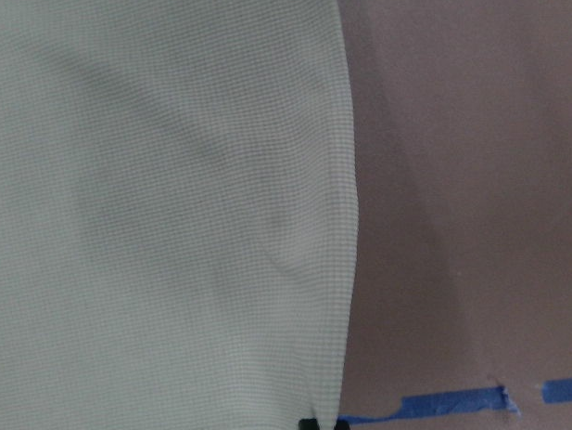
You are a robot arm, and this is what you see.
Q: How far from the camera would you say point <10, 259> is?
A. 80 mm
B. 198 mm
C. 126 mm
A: B. 198 mm
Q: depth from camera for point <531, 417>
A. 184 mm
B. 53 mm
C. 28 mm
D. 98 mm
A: A. 184 mm
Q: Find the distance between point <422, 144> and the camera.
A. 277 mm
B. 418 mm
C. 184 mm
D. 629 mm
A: C. 184 mm
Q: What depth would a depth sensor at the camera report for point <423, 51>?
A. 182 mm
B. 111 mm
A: A. 182 mm
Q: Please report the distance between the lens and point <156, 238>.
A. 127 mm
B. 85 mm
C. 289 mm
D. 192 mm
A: D. 192 mm
